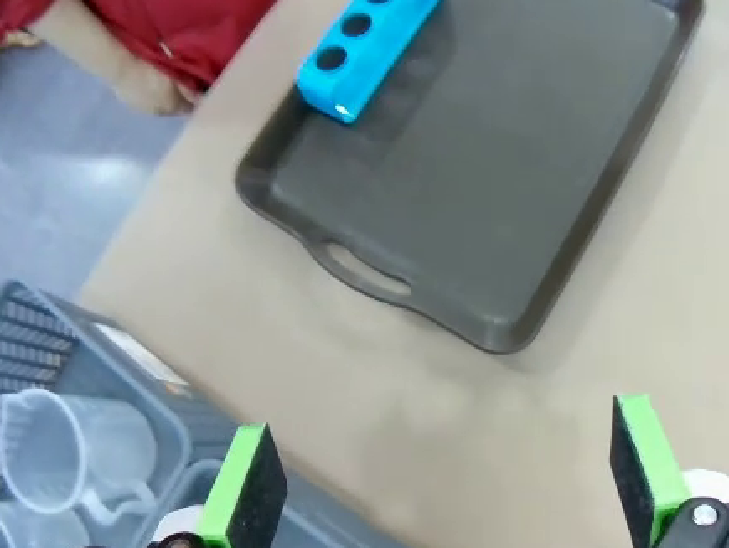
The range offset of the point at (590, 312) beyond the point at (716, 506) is 372mm.
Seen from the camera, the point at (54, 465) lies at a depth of 462mm.
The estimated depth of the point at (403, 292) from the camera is 489mm.
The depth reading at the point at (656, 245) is 456mm.
